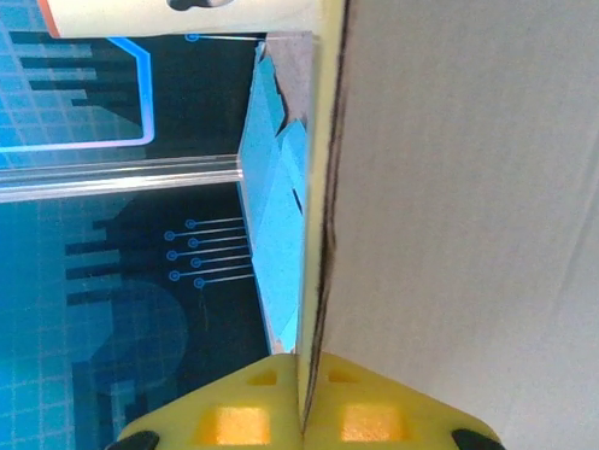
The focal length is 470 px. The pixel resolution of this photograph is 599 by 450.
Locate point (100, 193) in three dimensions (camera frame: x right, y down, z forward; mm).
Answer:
(-353, -56, 830)

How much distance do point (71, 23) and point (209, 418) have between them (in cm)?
25.5

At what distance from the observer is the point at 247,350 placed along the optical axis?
31.26 inches

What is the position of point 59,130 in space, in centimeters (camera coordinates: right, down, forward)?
(-37.0, -14.5, 71.6)

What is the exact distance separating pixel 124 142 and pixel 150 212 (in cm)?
13.3

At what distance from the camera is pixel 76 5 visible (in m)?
0.237

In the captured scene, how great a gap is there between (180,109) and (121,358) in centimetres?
40.0

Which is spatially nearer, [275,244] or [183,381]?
[275,244]

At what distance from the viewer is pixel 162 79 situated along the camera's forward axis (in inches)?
25.88

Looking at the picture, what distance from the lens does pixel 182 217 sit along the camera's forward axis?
854 mm

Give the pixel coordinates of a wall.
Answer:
[488, 152]

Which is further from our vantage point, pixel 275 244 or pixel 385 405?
pixel 275 244

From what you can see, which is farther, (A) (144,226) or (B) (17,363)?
(A) (144,226)

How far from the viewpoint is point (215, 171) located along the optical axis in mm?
872

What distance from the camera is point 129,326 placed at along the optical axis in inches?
29.98

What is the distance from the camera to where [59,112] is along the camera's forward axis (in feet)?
2.225

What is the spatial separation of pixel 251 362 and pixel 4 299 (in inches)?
15.75

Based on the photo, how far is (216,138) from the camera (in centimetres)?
82.8
